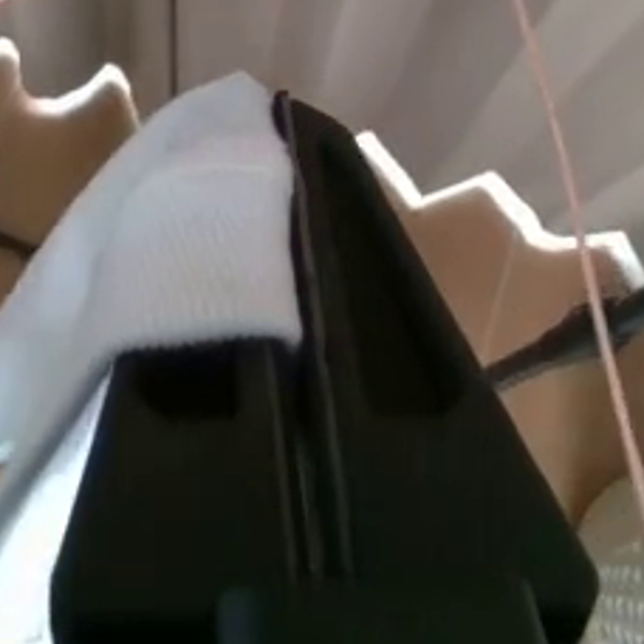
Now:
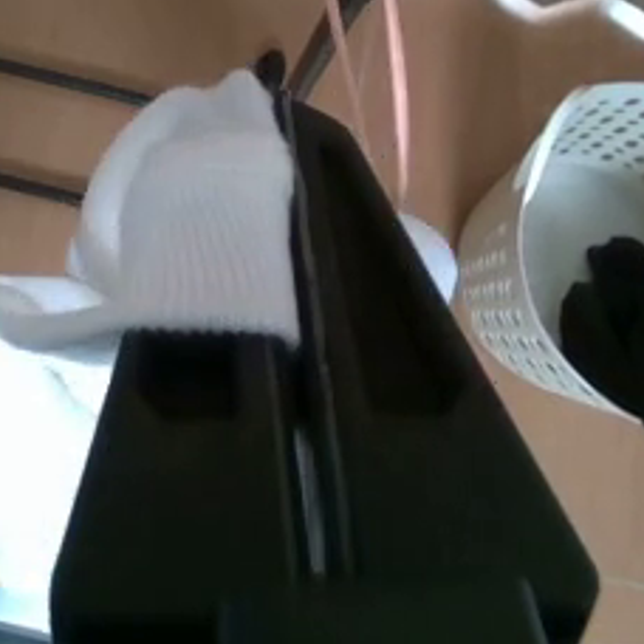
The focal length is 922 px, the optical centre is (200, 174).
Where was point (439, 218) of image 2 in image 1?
hidden
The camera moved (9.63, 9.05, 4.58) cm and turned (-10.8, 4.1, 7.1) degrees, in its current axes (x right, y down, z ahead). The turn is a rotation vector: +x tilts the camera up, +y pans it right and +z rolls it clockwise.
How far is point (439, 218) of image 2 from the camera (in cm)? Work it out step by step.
Match in image 1: hidden, so can't triangulate
Depth ≈ 134.1 cm
